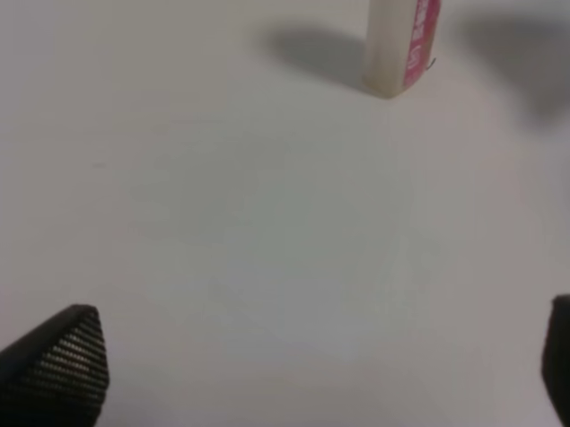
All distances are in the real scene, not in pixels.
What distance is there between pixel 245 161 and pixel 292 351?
0.547ft

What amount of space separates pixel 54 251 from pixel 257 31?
0.973ft

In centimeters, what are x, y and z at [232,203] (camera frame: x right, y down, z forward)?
(-3.9, -0.8, 40.6)

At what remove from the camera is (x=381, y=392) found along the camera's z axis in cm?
31.0

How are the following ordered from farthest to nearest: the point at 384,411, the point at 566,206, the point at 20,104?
1. the point at 20,104
2. the point at 566,206
3. the point at 384,411

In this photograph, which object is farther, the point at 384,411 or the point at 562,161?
the point at 562,161

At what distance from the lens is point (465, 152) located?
42.8 centimetres

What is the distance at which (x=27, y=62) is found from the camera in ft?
1.761

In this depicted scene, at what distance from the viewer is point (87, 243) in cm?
39.0

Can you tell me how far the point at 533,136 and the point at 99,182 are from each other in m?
0.343

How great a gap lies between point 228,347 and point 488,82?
0.324 meters

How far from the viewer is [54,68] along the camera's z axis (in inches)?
20.72

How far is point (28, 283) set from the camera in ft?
1.218

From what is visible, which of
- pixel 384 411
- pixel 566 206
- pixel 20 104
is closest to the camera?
pixel 384 411

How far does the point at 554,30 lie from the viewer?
1.713ft

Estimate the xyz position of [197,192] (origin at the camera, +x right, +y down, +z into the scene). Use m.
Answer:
(-0.066, -0.016, 0.415)

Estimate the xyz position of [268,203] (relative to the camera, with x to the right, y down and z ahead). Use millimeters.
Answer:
(-12, -8, 404)

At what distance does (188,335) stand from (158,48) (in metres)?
0.317

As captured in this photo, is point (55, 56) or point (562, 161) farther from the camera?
point (55, 56)

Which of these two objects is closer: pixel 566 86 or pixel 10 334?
pixel 10 334

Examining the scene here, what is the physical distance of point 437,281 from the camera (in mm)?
355

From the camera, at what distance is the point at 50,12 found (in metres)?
0.596

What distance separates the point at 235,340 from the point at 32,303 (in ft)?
0.453
